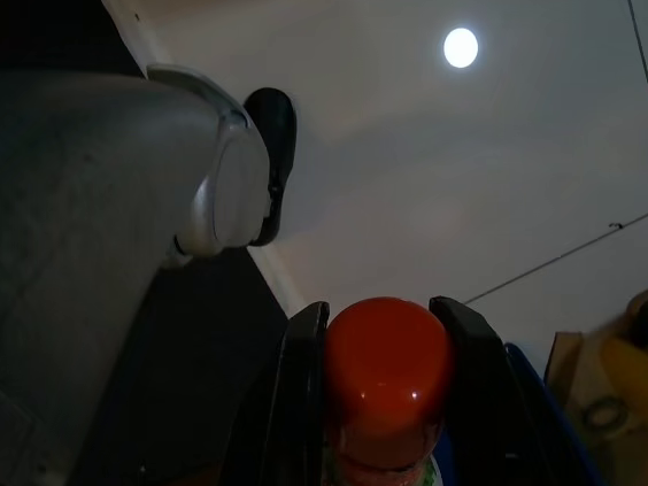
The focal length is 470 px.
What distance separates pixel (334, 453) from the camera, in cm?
9.1 centimeters

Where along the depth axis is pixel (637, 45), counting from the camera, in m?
0.598 meters

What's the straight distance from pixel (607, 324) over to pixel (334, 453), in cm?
75.2 centimeters

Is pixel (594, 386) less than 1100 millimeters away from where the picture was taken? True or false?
true

